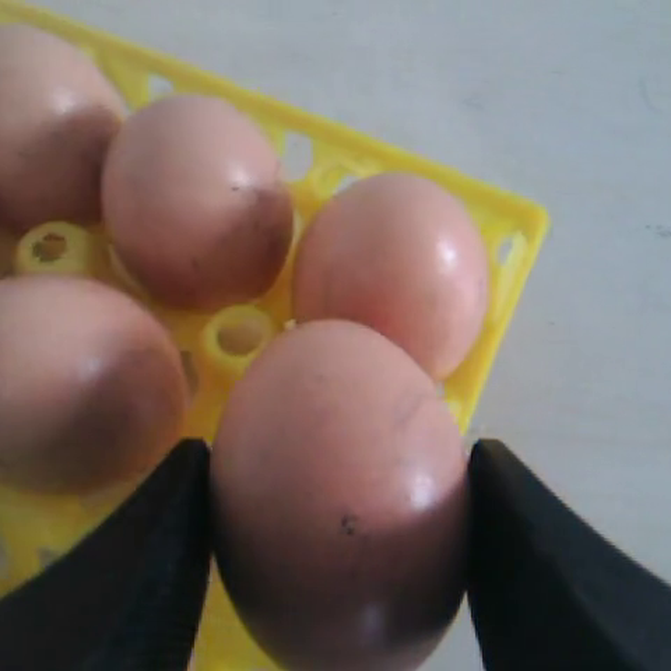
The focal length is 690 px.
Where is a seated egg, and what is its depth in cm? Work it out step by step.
Position in the image: (193, 195)
Edges: (166, 99), (223, 305)
Size in pixels = √((223 − 166)² + (305 − 99)²) = 214 px
Real size ≈ 4.5 cm
Depth = focal length × real size ÷ size in pixels = 690 × 4.5 ÷ 214 = 14.5 cm
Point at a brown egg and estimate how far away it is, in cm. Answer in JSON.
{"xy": [340, 491], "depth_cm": 8.8}
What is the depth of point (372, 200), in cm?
13.7
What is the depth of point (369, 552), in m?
0.087
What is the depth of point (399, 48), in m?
0.258
